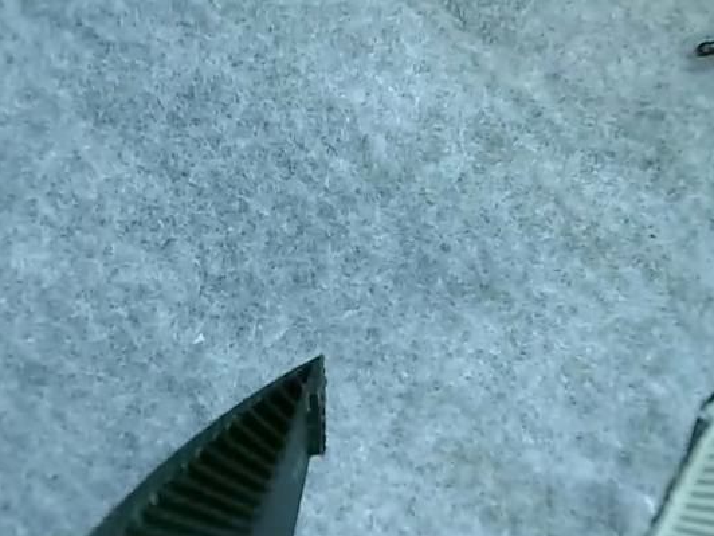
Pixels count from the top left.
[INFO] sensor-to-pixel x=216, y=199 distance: 6 inches
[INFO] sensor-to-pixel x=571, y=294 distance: 6 inches
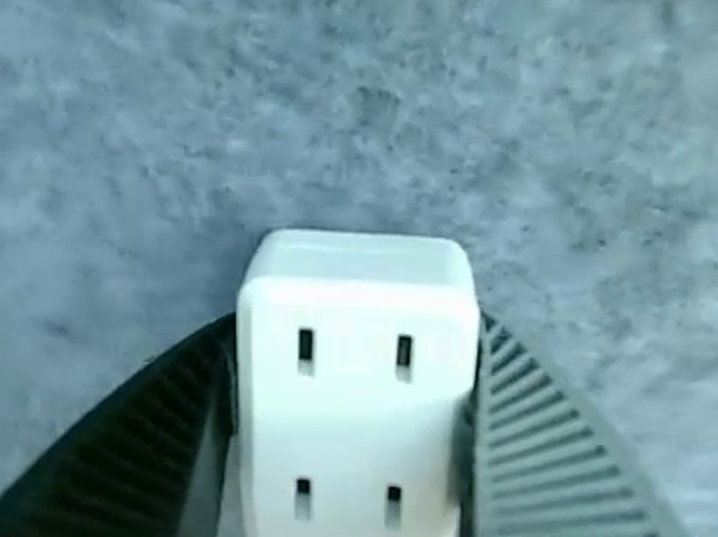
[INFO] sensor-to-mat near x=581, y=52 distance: 4 inches
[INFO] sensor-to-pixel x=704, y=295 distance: 5 inches
